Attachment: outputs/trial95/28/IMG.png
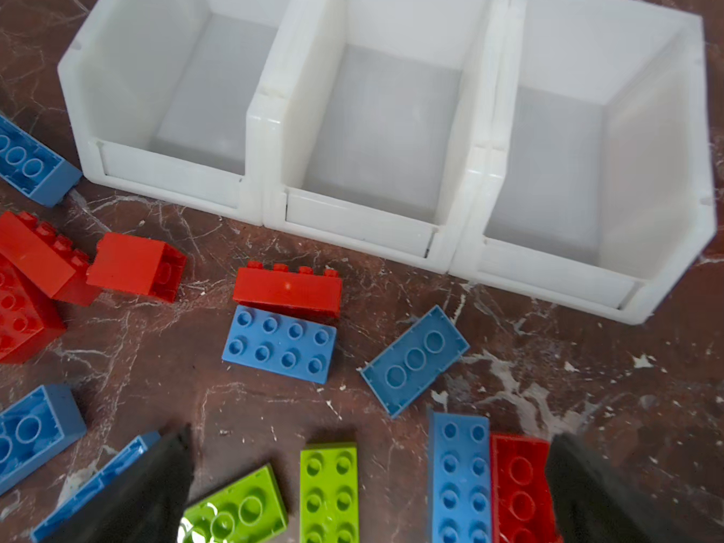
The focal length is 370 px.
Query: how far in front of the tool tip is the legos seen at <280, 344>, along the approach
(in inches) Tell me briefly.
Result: That'd be 4.4 inches.
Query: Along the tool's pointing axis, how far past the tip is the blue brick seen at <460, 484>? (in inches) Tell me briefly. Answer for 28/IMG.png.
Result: I'd say 2.4 inches.
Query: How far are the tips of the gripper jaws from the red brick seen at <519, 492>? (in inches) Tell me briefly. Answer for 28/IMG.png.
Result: I estimate 6.2 inches.
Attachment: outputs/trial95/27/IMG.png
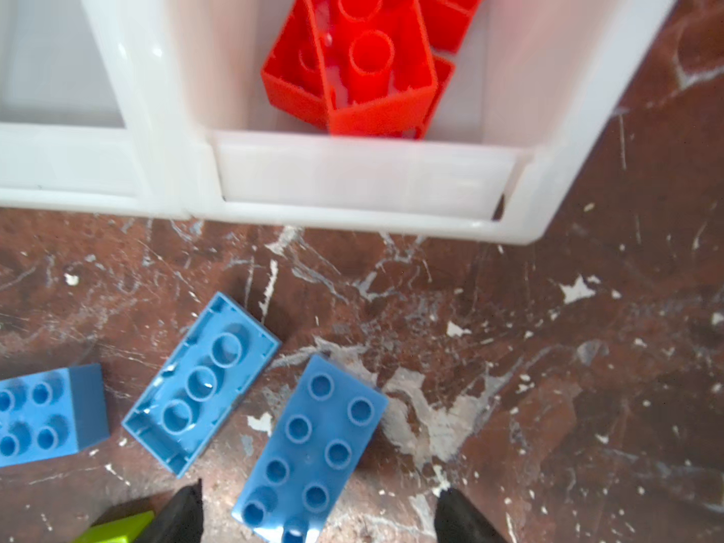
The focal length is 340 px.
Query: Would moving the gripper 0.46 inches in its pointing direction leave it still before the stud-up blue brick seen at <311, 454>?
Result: Yes.
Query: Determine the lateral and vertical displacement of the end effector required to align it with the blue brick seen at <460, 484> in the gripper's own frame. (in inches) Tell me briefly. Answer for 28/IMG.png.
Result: Adjust 2.2 inches to the right and 4.6 inches down.
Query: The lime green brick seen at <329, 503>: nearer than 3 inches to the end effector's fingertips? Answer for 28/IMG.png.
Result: No.
